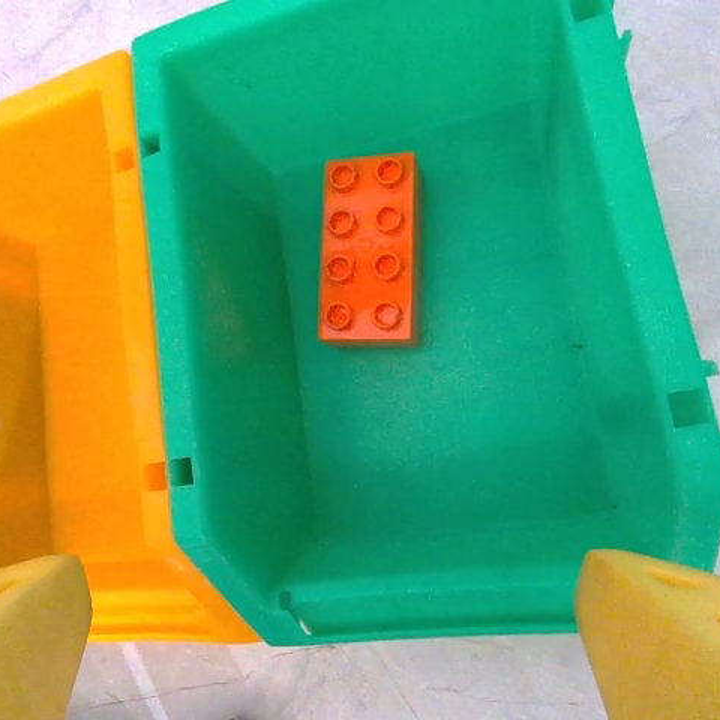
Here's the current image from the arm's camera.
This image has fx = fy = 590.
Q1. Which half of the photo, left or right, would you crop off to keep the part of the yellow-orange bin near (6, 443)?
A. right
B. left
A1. A

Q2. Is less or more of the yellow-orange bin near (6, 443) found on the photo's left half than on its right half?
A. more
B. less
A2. A

